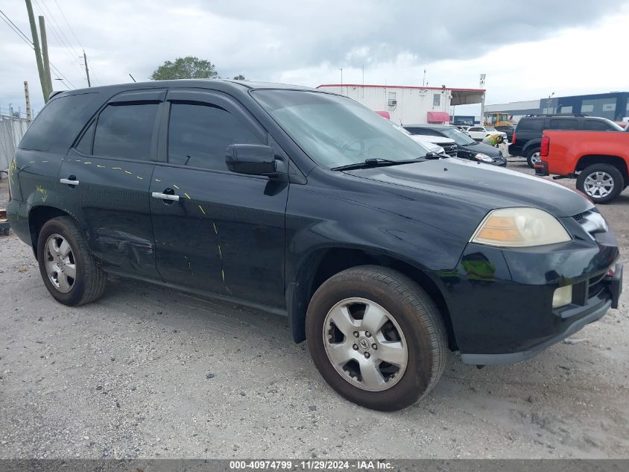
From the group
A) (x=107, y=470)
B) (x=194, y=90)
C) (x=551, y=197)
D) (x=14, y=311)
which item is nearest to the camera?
(x=107, y=470)

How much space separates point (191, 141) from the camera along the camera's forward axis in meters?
3.49

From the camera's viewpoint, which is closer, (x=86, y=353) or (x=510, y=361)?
(x=510, y=361)

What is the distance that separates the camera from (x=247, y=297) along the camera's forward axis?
3315 millimetres

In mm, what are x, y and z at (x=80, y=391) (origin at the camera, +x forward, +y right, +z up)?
(3110, -1433, -948)

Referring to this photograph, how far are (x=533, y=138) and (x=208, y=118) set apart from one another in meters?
16.0

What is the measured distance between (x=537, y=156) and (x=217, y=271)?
1592 centimetres

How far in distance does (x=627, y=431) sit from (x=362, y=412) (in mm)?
1362

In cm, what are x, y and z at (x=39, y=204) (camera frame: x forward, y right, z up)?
(436, -236, 27)

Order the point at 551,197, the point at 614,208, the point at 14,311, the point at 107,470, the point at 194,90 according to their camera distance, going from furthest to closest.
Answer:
the point at 614,208 → the point at 14,311 → the point at 194,90 → the point at 551,197 → the point at 107,470

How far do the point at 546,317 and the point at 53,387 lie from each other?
289 cm

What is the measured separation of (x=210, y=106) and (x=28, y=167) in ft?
6.90

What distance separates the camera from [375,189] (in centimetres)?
275

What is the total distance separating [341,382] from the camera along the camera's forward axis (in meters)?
2.91

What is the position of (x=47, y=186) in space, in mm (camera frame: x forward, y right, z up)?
(4283, -2249, 420)

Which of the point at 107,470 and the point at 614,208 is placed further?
the point at 614,208

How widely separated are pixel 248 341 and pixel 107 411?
1.14m

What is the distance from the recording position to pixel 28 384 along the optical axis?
127 inches

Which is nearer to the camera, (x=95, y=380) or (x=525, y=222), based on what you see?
(x=525, y=222)

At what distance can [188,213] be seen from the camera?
3370mm

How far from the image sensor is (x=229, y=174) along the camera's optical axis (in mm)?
3245

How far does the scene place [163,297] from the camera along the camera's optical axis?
4.74 metres

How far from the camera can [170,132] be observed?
3.60 meters
